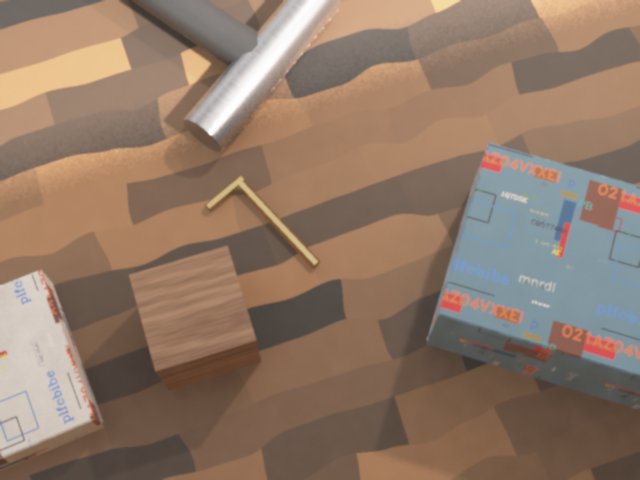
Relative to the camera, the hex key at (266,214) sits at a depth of 59.2cm.
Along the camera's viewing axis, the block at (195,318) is 52.7cm out.
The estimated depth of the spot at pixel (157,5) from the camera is 61.3cm.
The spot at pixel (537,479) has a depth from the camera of 55.4cm.
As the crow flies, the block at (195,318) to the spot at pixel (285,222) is 9.3cm.
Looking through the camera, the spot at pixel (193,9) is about 60.7cm away.
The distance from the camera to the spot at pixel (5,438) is 53.3cm.
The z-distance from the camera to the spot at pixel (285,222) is 59.6cm.
